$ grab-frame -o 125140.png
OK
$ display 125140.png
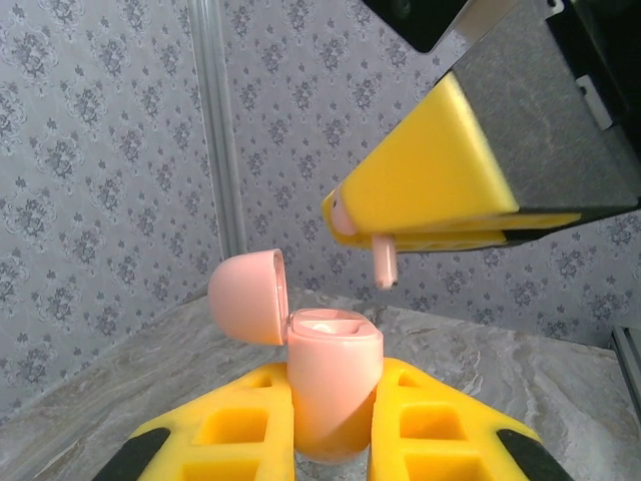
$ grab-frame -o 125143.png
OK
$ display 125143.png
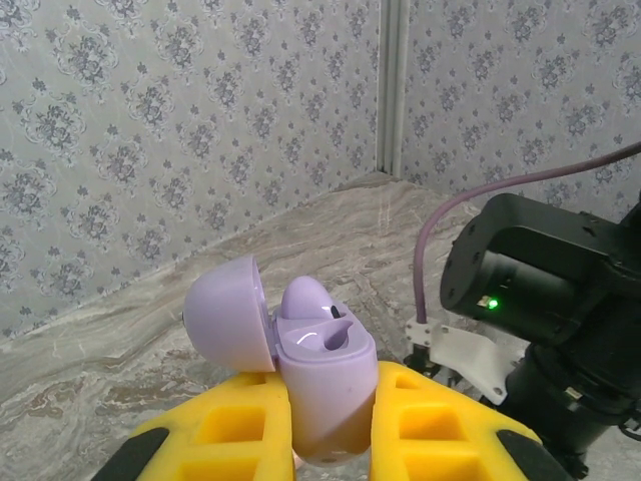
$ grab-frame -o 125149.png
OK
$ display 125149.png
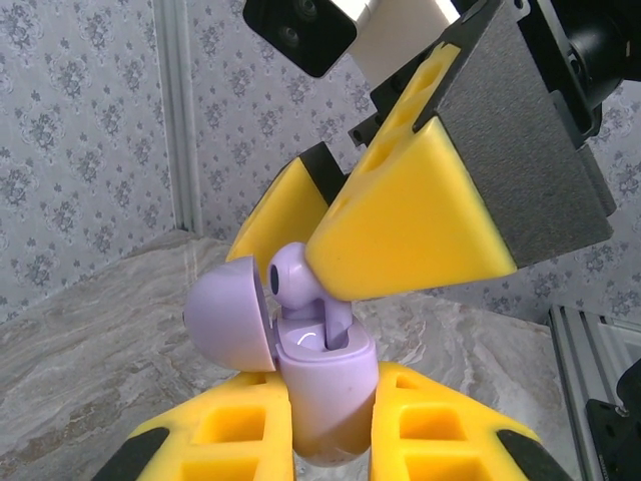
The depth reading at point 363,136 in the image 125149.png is 0.184 m.
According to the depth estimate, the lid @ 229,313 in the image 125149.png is 0.078 m from the camera.
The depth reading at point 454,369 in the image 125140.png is 0.548 m.
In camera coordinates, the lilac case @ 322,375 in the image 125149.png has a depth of 0.079 m.
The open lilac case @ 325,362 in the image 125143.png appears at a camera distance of 0.073 m.
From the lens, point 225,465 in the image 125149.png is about 0.061 m away.
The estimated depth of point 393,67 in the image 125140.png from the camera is 0.630 m.
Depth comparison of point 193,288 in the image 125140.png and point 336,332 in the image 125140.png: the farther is point 193,288 in the image 125140.png.
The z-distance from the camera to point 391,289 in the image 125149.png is 0.083 m.
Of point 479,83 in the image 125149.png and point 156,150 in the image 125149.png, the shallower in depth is point 479,83 in the image 125149.png.
